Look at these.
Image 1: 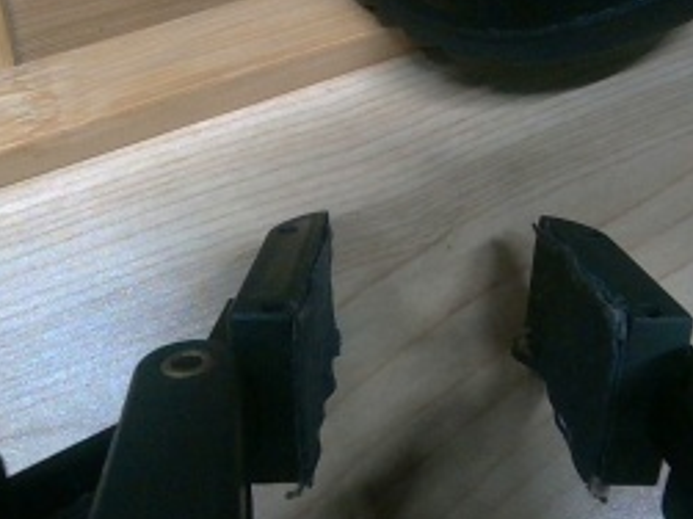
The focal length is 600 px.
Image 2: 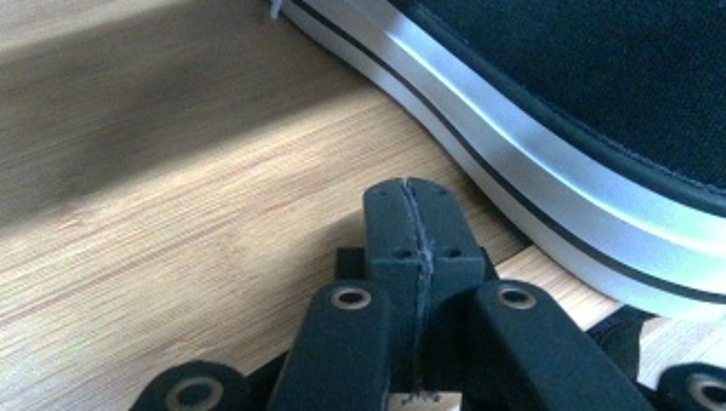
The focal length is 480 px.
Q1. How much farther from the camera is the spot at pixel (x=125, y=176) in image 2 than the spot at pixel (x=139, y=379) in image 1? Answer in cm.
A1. 6.0

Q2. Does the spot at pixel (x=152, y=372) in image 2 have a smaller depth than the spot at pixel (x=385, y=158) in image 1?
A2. yes

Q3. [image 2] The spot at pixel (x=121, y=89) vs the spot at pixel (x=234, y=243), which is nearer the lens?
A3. spot at pixel (x=234, y=243)

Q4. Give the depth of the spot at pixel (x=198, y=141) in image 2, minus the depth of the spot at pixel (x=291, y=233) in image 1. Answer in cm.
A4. 4.5

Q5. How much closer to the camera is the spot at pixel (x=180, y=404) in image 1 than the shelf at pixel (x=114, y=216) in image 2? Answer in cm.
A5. 5.6

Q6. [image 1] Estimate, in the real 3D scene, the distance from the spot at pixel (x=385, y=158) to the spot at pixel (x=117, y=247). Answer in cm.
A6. 5.6

